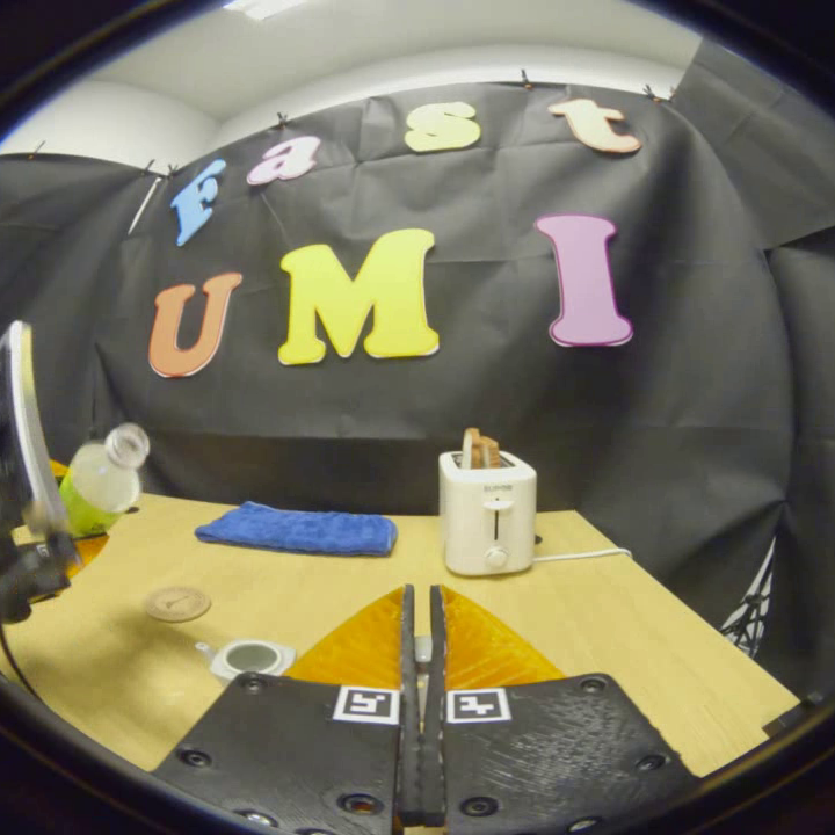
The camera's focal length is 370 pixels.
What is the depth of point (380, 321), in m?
0.716
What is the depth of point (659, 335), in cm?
59.1
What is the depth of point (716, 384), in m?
0.565
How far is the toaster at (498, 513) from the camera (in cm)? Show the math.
Real size ≈ 12.9 cm
Endpoints: (440, 513), (535, 513)
Size in pixels = 535 - 440 = 95 px
Distance = focal length × real size / size in pixels = 370 × 12.9 / 95 = 50.2 cm
